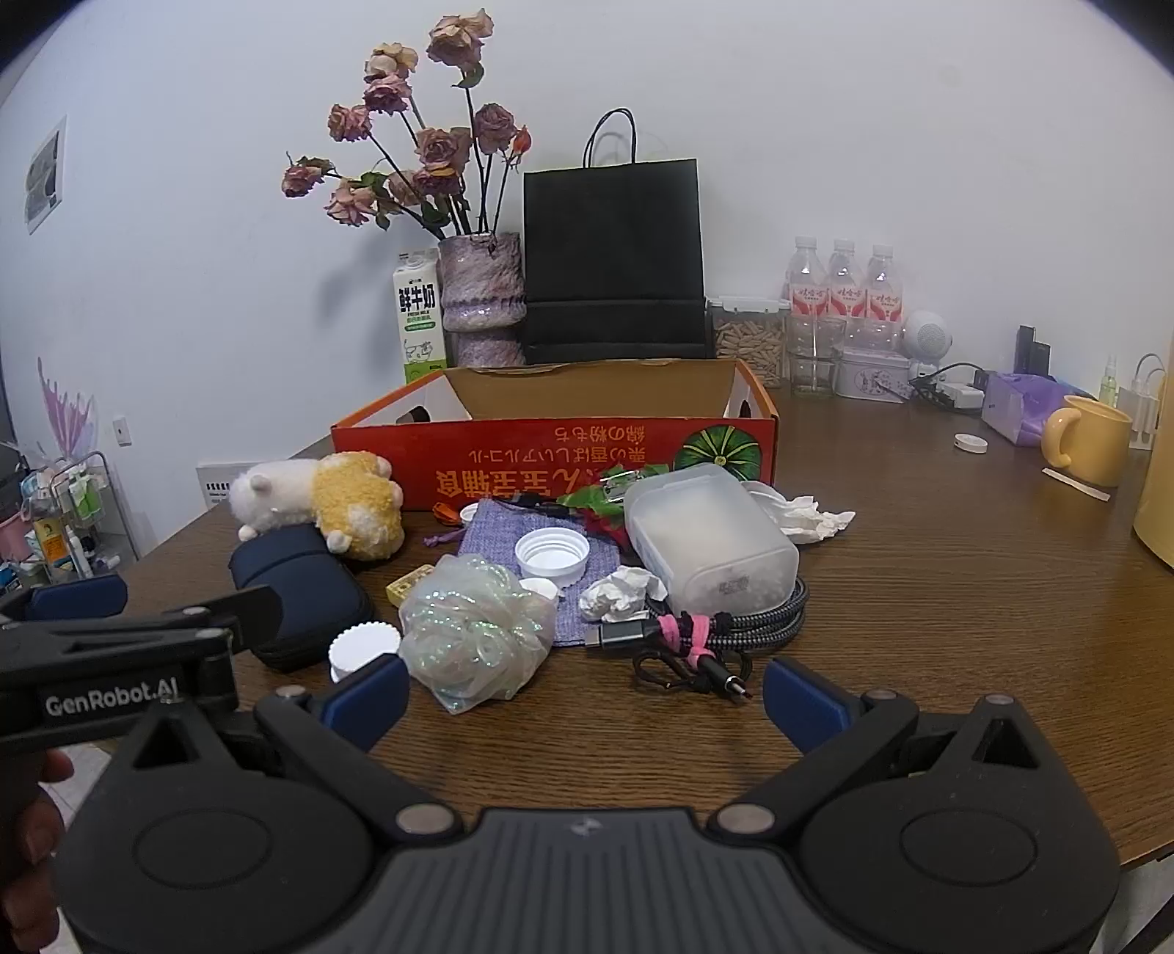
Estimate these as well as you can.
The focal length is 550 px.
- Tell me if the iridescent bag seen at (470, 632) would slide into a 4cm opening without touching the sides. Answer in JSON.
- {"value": false}
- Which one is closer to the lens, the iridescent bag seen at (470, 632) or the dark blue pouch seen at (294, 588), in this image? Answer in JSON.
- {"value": "iridescent bag"}
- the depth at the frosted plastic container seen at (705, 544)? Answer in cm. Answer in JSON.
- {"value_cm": 25.4}
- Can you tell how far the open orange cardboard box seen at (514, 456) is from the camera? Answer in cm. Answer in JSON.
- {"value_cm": 37.3}
